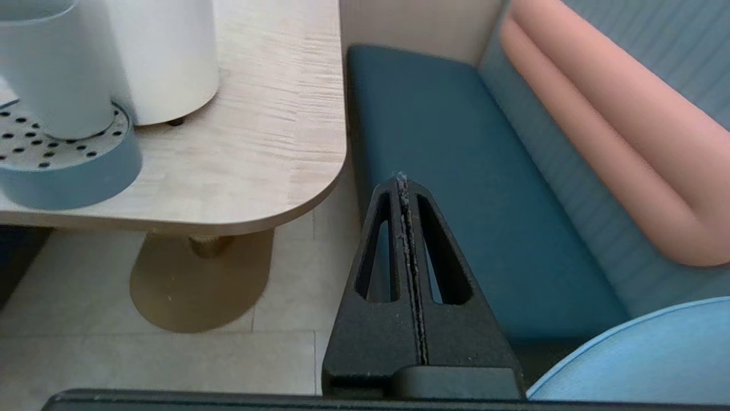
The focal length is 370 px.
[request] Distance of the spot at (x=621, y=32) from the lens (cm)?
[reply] The spot at (x=621, y=32) sits about 78.9 cm away.
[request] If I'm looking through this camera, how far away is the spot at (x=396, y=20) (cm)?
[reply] Close to 138.5 cm.
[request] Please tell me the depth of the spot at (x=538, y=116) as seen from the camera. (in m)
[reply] Estimated at 1.063 m.
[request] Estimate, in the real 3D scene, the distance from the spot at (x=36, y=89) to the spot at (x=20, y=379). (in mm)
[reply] Just about 907 mm.
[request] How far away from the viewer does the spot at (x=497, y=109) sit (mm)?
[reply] 1219 mm.
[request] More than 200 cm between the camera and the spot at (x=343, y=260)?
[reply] no
